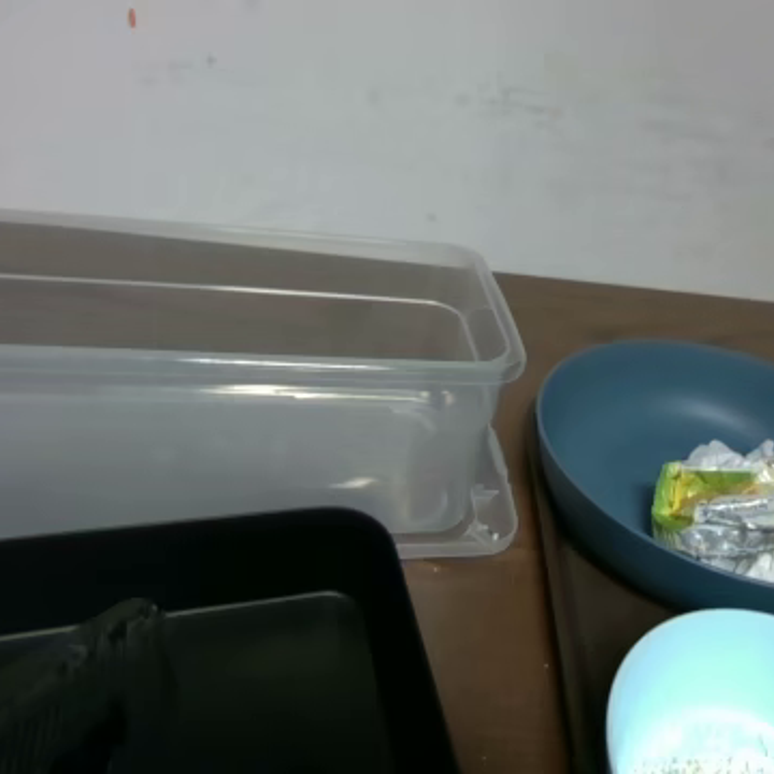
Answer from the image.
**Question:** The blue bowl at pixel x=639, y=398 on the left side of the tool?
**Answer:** No

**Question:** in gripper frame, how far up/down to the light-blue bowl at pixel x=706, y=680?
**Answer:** Down: 13.6 cm

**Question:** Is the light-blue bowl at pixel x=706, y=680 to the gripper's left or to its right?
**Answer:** Right

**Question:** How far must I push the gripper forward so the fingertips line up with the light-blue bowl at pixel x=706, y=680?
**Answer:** Approx. 11.1 cm

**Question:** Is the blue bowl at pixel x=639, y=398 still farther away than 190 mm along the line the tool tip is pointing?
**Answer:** Yes

